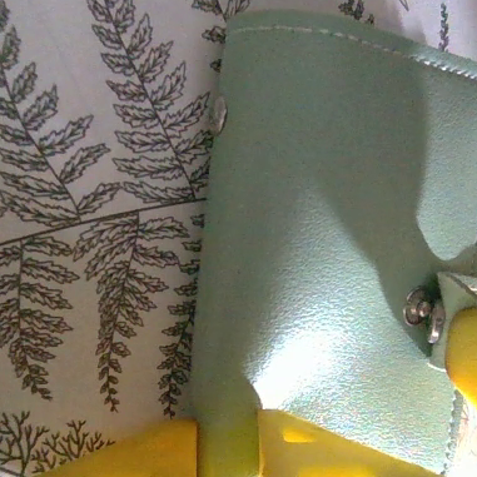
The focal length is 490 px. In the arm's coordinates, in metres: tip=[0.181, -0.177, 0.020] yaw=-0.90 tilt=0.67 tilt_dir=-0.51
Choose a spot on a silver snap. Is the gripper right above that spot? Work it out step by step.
Silver snap: pixel (422, 308)
Going straight down, the gripper lands at: (229, 438)
Error right in the image ≈ 0.043 m
Error up in the image ≈ 0.021 m
Image right, in the arm's axes = (cos(yaw), sin(yaw)) = (cos(-0.90), sin(-0.90)) = (0.622, -0.783)
Image up, in the arm's axes = (-sin(yaw), cos(yaw)) = (0.783, 0.622)
Move = error right × image right + error up × image up = 0.043 × (0.622, -0.783) + 0.021 × (0.783, 0.622) = (0.043, -0.021) m
Goal = tip + move = (0.181, -0.177) + (0.043, -0.021) = (0.224, -0.198) m
Distance to move = √(0.043² + (-0.021)²) = 0.048 m
Lined up (within 0.02 m)? 0.048 ≥ 0.02, so no
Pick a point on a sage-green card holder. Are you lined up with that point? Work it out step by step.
Sage-green card holder: pixel (341, 209)
Going straight down, the gripper lands at: (229, 438)
Error right in the image ≈ 0.020 m
Error up in the image ≈ 0.043 m
Image right, in the arm's axes = (cos(yaw), sin(yaw)) = (cos(-0.90), sin(-0.90)) = (0.622, -0.783)
Image up, in the arm's axes = (-sin(yaw), cos(yaw)) = (0.783, 0.622)
Move = error right × image right + error up × image up = 0.020 × (0.622, -0.783) + 0.043 × (0.783, 0.622) = (0.046, 0.011) m
Goal = tip + move = (0.181, -0.177) + (0.046, 0.011) = (0.227, -0.166) m
Distance to move = √(0.046² + 0.011²) = 0.047 m
Lined up (within 0.02 m)? 0.047 ≥ 0.02, so no
